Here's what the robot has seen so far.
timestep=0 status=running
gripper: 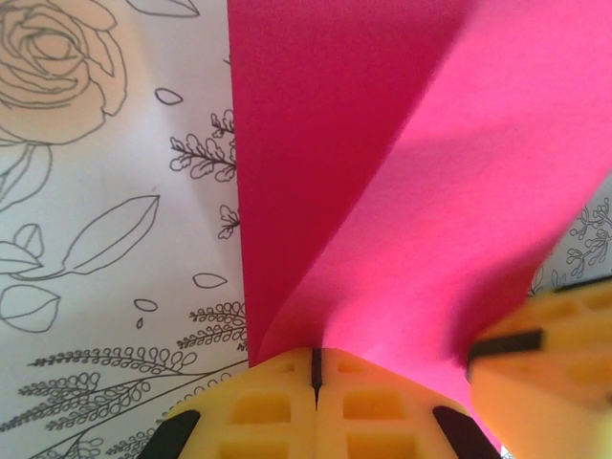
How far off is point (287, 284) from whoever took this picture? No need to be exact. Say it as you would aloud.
nine centimetres

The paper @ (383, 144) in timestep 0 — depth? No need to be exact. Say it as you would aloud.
eight centimetres

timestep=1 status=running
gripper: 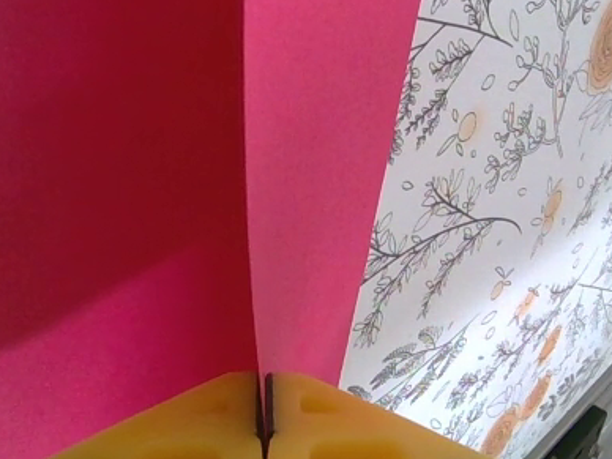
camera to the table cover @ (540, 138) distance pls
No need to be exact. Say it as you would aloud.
twenty-two centimetres

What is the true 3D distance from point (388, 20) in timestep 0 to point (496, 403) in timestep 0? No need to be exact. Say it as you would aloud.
ten centimetres

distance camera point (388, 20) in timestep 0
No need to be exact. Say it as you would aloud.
eight centimetres

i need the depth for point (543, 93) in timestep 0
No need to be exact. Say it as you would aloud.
nine centimetres

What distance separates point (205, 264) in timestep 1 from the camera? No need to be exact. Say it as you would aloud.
twelve centimetres

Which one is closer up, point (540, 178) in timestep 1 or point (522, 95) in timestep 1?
point (522, 95) in timestep 1

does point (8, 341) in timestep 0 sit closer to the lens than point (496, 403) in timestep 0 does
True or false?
true

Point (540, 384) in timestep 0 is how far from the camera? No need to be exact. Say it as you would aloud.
nine centimetres

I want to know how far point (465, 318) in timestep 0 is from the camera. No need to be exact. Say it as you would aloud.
twelve centimetres

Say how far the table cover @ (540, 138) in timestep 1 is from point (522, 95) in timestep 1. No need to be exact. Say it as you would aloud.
three centimetres

